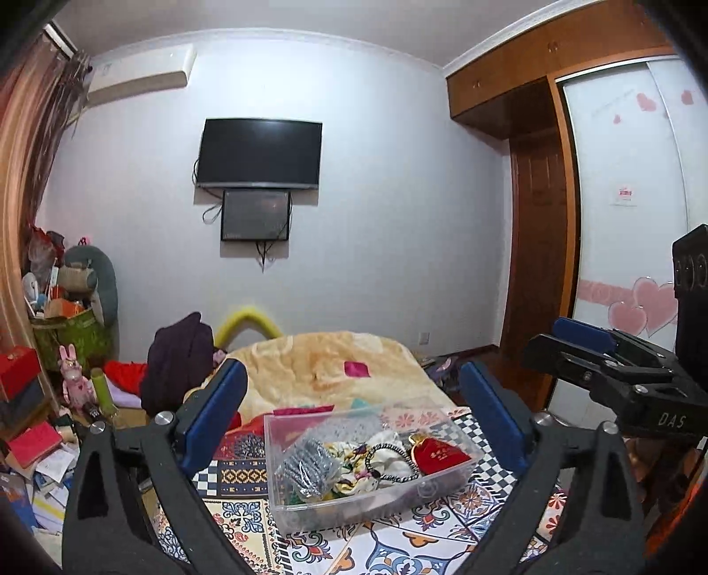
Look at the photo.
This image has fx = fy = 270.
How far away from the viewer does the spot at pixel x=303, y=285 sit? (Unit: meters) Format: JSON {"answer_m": 1.68}
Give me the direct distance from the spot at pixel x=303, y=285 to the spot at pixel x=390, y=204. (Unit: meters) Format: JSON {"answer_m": 0.80}
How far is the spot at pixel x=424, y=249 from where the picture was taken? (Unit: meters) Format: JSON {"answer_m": 1.94}
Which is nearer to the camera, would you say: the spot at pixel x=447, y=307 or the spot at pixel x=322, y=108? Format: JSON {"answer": "spot at pixel x=322, y=108"}
